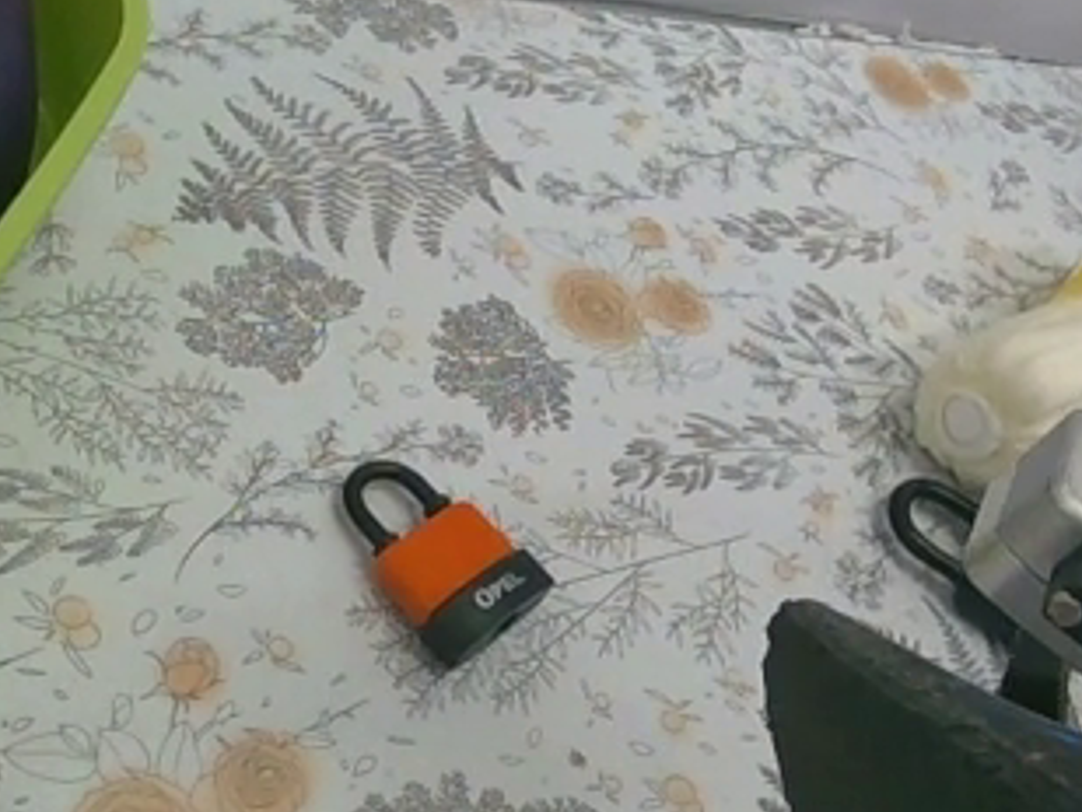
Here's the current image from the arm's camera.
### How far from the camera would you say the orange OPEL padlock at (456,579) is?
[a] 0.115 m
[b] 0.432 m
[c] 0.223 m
b

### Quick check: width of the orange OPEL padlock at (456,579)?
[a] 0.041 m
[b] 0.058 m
a

